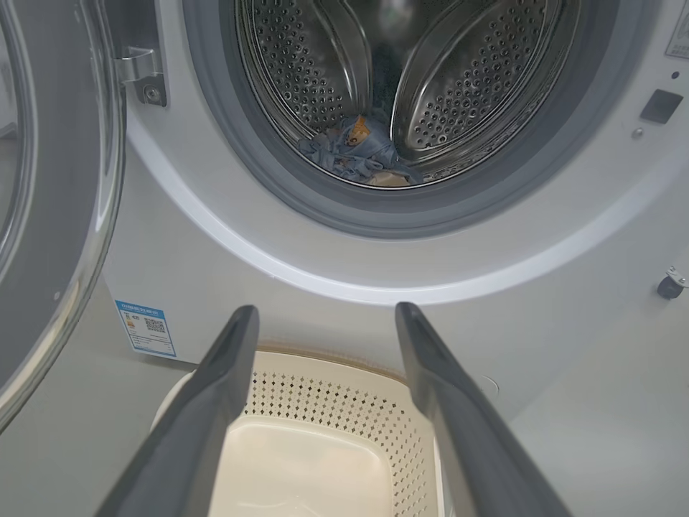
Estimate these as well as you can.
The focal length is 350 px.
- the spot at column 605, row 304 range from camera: 346 millimeters
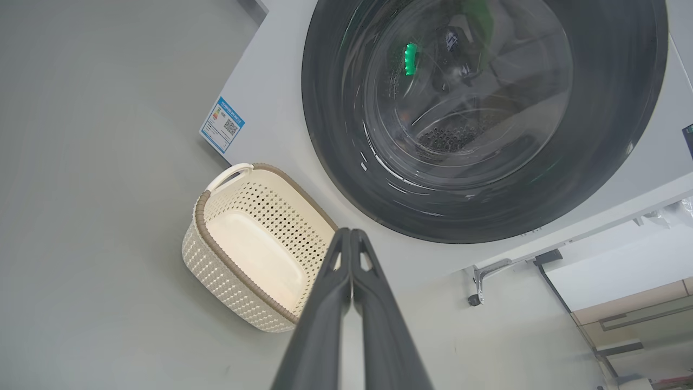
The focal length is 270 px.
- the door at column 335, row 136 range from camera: 417 millimeters
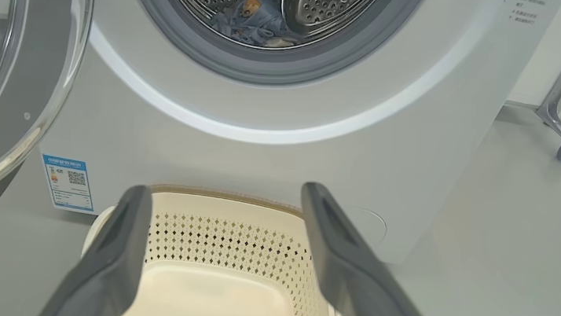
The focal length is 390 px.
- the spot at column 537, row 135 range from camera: 1041 millimeters
